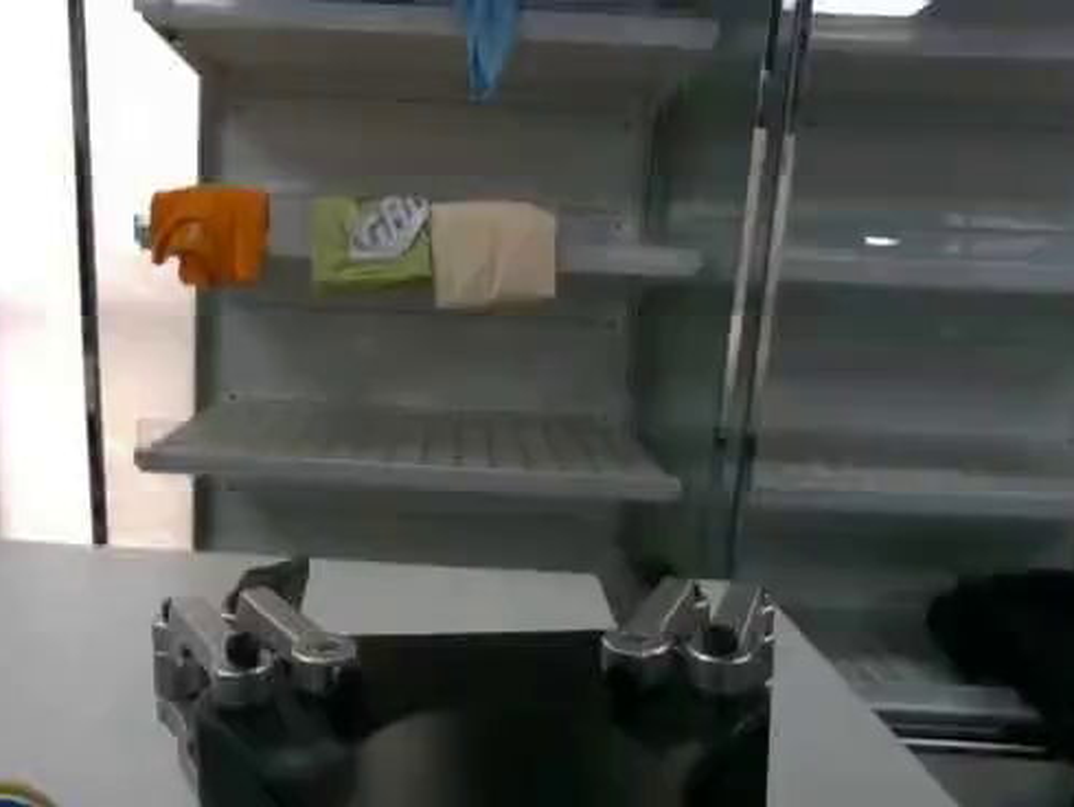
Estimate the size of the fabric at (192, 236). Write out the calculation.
Actual size: about 18.4 cm
Edge pixels: (152, 236), (266, 236)
Size in the image = 266 - 152 = 114 px
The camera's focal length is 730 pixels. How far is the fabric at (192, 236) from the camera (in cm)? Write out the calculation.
Distance from the camera = focal length * actual size / size in the image = 730 * 18.4 / 114 = 117.8 cm
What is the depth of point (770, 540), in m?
1.53
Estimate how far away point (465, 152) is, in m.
1.47
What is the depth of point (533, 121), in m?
1.46
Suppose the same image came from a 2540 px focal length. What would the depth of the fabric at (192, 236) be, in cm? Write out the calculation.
Distance from the camera = focal length * actual size / size in the image = 2540 * 18.4 / 114 = 410.0 cm
